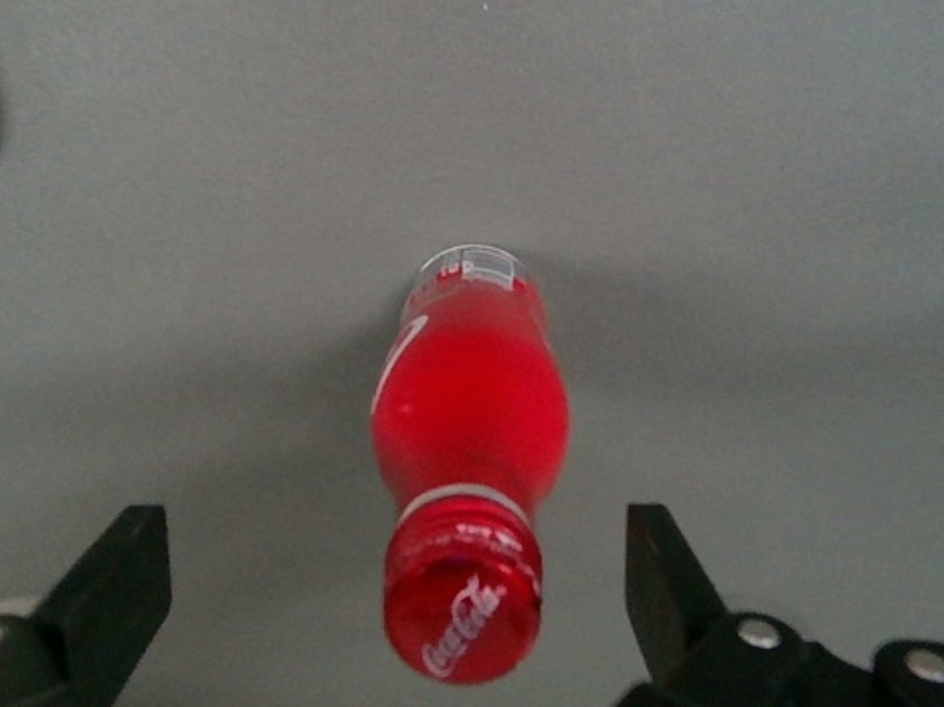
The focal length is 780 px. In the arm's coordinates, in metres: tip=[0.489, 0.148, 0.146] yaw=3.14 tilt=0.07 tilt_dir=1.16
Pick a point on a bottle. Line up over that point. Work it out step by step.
Bottle: pixel (467, 455)
Where the gripper would land: (388, 519)
Error right in the picture ~ 0.016 m
Error up in the picture ~ 0.013 m
Picture right, in the arm's axes = (cos(yaw), sin(yaw)) = (cos(3.14), sin(3.14)) = (-1.000, 0.002)
Picture up, in the arm's axes = (-sin(yaw), cos(yaw)) = (-0.002, -1.000)
Move = error right * picture right + error up * picture up = 0.016 * (-1.000, 0.002) + 0.013 * (-0.002, -1.000) = (-0.016, -0.013) m
Goal = tip + move = (0.489, 0.148) + (-0.016, -0.013) = (0.473, 0.135) m
Distance to move = sqrt((-0.016)**2 + (-0.013)**2) = 0.021 m
Lined up before moving (within 0.02 m)? 0.021 >= 0.02, so no
